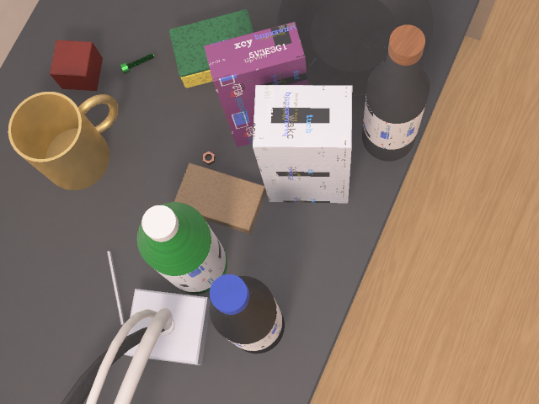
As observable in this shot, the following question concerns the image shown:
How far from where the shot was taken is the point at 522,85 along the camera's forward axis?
1686 mm

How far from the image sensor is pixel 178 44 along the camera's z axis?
87.5cm

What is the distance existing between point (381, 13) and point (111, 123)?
1.128 feet

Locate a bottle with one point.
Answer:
(396, 97)

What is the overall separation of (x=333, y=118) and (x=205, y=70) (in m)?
0.243

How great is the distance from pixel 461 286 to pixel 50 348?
98.4 cm

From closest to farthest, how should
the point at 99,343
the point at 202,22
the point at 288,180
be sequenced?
the point at 288,180 < the point at 99,343 < the point at 202,22

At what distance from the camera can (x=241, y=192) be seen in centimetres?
83.8

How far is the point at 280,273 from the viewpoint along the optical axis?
831 mm

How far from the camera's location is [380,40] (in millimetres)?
892

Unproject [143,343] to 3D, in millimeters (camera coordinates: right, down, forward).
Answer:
(-113, 128, 681)

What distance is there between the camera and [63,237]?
0.863 metres

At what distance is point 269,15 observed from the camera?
91.7 centimetres

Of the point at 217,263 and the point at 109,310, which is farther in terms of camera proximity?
the point at 109,310

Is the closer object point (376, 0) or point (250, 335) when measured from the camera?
point (250, 335)

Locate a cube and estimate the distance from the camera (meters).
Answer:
[76, 65], 0.872 meters

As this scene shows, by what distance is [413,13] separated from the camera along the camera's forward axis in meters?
0.887

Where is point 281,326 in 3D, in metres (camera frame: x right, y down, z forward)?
(0.012, 0.127, 0.774)

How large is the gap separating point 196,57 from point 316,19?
154mm
